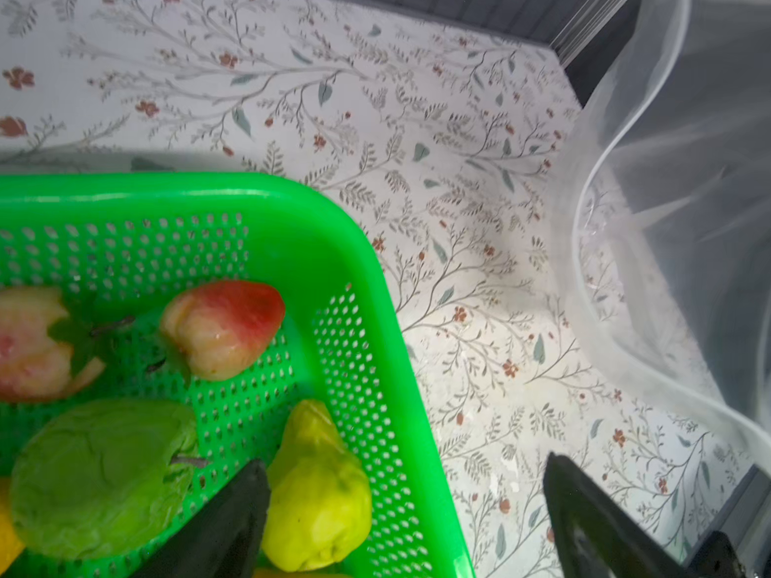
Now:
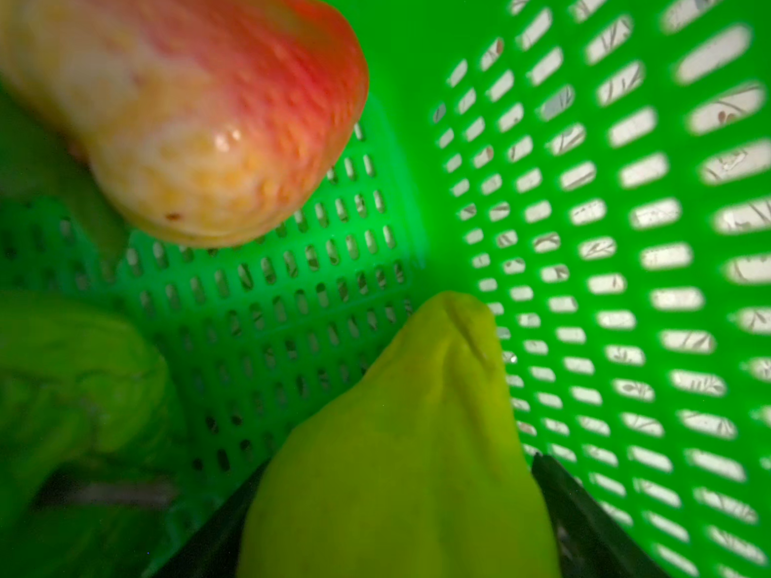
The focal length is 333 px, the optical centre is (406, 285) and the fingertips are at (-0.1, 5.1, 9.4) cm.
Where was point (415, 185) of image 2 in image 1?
[303, 349]
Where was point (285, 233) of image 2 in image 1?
[243, 371]
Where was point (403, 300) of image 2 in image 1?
[295, 401]
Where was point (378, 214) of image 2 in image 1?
[286, 361]
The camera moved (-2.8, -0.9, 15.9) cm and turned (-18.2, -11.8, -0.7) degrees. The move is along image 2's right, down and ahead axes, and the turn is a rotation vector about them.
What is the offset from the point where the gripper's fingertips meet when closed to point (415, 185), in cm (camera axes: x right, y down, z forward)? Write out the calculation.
In image 1: (303, 349)
Lens distortion: small, but non-square pixels can throw off triangulation
Estimated depth: about 11.3 cm
Right of the camera: about 0.3 cm
Down from the camera: about -3.2 cm
Offset = (right, down, depth) - fingertips = (0.3, -3.2, 11.3) - (-0.1, 5.1, 9.4) = (0.4, -8.3, 1.9) cm
Between the fingers? no
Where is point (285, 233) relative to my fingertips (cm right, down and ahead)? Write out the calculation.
In image 1: (243, 371)
Lens distortion: small, but non-square pixels can throw off triangulation
Estimated depth: about 10.5 cm
Right of the camera = (x - centre x) * depth / focal length = (285 - 406) * 10.5 / 333 = -3.8 cm
Down from the camera = (y - centre y) * depth / focal length = (233 - 285) * 10.5 / 333 = -1.6 cm
Offset = (right, down, depth) - fingertips = (-3.8, -1.6, 10.5) - (-0.1, 5.1, 9.4) = (-3.7, -6.7, 1.1) cm
Between the fingers? no
